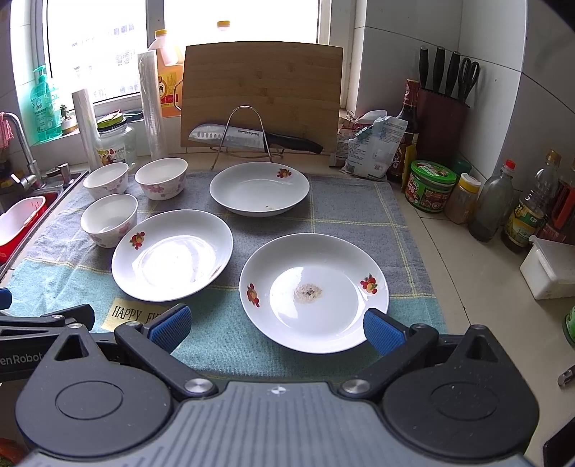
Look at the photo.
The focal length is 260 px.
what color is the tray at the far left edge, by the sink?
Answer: red
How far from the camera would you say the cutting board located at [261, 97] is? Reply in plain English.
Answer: About 49.9 centimetres.
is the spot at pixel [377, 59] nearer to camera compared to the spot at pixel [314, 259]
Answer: no
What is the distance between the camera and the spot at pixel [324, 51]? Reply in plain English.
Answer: Its depth is about 44.7 centimetres.
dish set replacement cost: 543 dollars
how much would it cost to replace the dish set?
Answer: 543 dollars
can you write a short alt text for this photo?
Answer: a black robot gripper reaches over white floral dishes laid out on a kitchen counter.
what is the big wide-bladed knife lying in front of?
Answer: an upright wooden board
